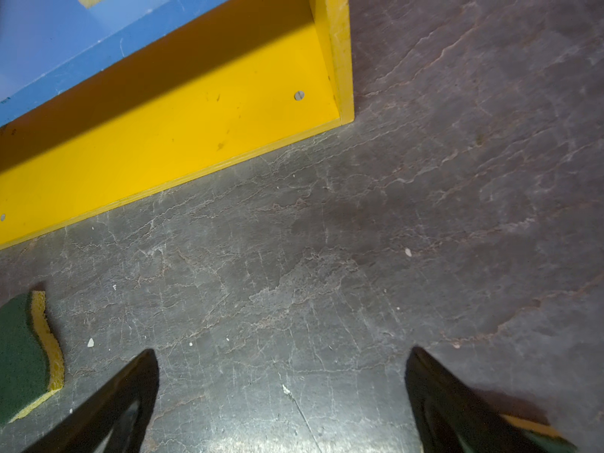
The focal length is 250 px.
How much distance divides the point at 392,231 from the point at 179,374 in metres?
0.221

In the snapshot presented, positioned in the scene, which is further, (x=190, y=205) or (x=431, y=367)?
(x=190, y=205)

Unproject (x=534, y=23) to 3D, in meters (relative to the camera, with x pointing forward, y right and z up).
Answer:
(0.217, 0.182, 0.149)

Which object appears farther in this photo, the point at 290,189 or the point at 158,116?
the point at 158,116

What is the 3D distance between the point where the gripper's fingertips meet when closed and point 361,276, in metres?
0.126

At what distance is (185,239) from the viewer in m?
0.252

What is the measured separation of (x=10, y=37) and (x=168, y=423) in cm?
29.3

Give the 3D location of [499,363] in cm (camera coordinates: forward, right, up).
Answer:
(18.0, 12.7, -8.3)

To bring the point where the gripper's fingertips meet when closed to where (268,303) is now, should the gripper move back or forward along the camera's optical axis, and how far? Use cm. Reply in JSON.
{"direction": "forward", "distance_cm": 12.5}

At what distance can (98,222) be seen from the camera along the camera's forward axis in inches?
11.14

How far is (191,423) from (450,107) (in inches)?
13.01

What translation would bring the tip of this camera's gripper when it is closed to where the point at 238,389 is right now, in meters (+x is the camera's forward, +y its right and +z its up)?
(0.116, -0.046, -0.078)

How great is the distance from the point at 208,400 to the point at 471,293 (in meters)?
0.222

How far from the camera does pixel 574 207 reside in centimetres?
18.8

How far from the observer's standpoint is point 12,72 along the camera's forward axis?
132 mm

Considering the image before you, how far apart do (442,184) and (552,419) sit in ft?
0.491

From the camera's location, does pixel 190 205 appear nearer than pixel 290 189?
No

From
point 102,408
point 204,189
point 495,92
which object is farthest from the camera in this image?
point 204,189

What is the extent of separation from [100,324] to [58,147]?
0.747 ft

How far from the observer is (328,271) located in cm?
21.5

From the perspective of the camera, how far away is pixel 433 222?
0.205 metres

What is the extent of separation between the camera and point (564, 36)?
210mm

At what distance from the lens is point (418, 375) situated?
0.305ft

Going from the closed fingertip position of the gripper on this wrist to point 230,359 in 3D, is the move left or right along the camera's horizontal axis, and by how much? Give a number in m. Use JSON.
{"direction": "left", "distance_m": 0.054}

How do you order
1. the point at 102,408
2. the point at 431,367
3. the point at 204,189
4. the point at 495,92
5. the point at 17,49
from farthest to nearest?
the point at 204,189, the point at 495,92, the point at 17,49, the point at 431,367, the point at 102,408

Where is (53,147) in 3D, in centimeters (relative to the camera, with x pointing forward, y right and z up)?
(30.6, -33.1, 9.8)

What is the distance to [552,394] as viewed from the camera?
17.2 cm
